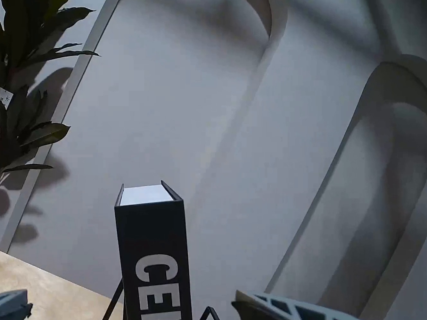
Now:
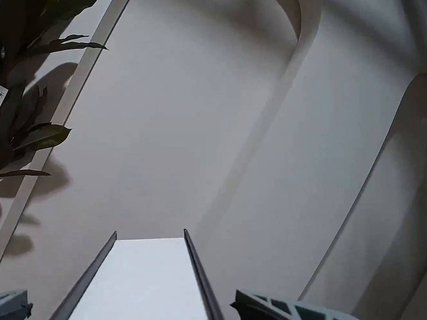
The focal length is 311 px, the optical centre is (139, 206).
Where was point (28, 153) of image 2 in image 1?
[32, 149]
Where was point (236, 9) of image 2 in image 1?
[213, 13]
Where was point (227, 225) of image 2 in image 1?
[210, 206]
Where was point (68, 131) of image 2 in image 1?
[67, 128]
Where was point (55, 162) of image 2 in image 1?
[55, 157]
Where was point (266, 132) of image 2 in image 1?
[241, 123]
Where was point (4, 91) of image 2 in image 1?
[9, 95]
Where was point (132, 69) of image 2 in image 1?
[121, 70]
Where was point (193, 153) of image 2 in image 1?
[179, 144]
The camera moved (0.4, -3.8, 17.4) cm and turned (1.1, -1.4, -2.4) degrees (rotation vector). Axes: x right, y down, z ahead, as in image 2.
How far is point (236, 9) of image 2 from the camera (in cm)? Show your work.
Same point in image 1: (213, 13)
Lens distortion: too large to triangulate
Depth by eye ≈ 134.8 cm
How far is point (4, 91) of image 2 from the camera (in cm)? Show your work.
Same point in image 1: (9, 95)
Lens distortion: too large to triangulate
Depth by eye ≈ 107.2 cm
